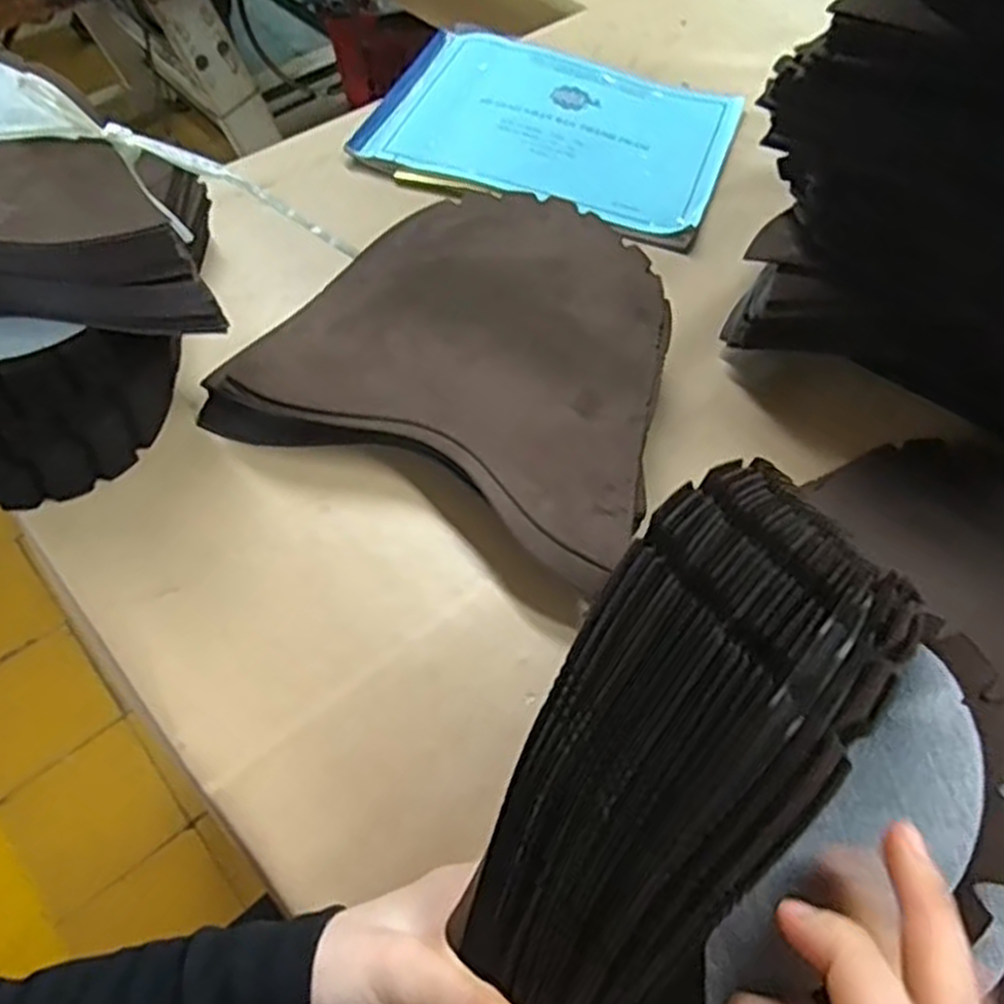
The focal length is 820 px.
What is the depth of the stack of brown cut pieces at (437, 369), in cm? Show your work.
Edge pixels: (212, 371), (624, 552)
Actual span ≈ 29.0 cm
Apparent span = √((624 - 212)² + (552 - 371)²) = 450 px
Distance from the camera = focal length · actual span / apparent span = 820 · 29.0 / 450 = 52.8 cm
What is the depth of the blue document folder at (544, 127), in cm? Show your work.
Edge pixels: (389, 90), (719, 177)
Actual span ≈ 29.2 cm
Apparent span = √((719 - 389)² + (177 - 90)²) = 341 px
Distance from the camera = focal length · actual span / apparent span = 820 · 29.2 / 341 = 70.2 cm
